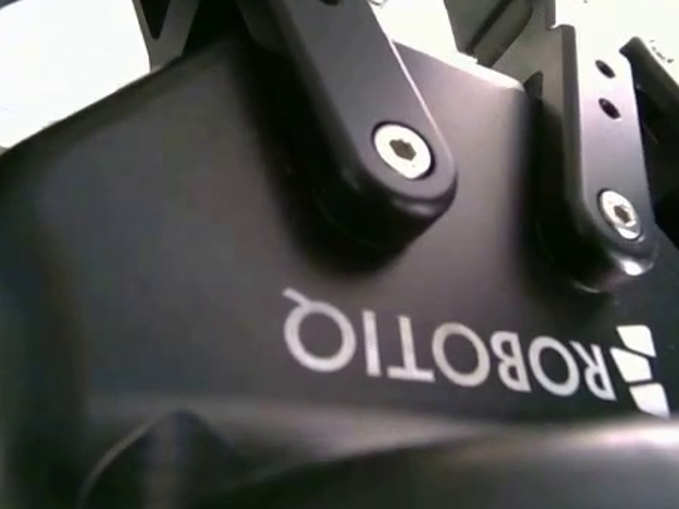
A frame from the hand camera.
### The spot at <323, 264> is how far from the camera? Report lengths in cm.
approximately 6.9 centimeters

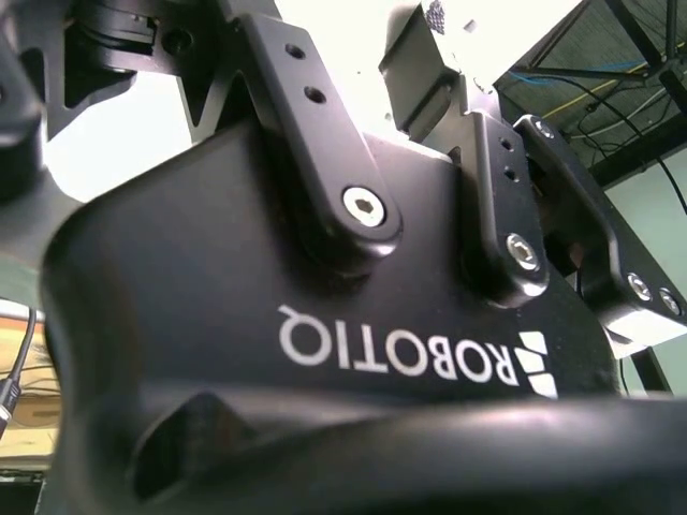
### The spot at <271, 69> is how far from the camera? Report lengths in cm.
approximately 8.5 centimeters

